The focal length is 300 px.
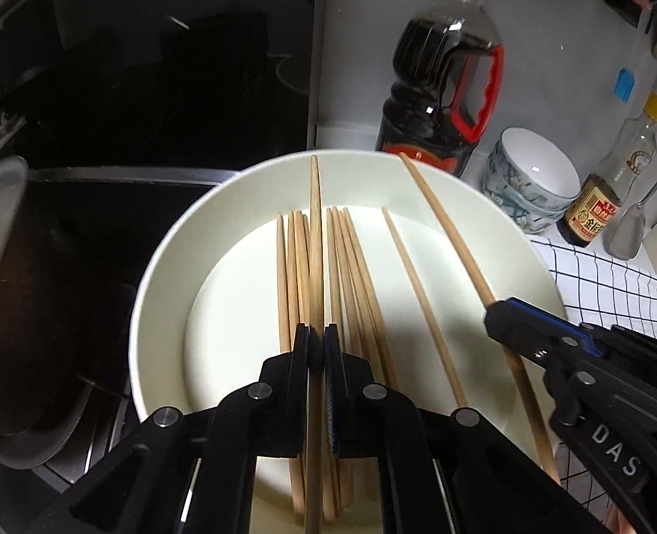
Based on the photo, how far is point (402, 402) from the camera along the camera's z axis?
0.246 feet

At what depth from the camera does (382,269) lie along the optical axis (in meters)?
0.246

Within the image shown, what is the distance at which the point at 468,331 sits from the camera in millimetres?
222

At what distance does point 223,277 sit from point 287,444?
0.178m

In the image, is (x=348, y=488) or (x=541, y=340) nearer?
(x=541, y=340)

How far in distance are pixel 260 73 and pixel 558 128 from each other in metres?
0.379

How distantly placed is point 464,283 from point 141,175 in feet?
1.269

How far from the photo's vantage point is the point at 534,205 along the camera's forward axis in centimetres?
26.1

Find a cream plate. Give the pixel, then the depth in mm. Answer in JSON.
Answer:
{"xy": [169, 273], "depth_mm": 176}

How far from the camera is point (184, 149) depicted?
29.4 centimetres

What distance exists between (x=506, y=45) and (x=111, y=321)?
0.486 metres

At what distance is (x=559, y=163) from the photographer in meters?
0.270

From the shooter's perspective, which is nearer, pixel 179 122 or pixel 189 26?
pixel 189 26

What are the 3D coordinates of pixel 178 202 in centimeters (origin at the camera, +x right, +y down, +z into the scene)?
(-16.5, -7.1, 29.9)

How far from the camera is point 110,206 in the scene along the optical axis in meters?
0.289

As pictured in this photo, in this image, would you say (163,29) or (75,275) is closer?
(75,275)

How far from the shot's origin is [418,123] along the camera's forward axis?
233mm

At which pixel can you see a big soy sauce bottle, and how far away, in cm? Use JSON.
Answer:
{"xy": [444, 76], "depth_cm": 19.1}

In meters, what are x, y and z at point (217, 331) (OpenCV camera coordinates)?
(-0.079, 0.046, 0.202)
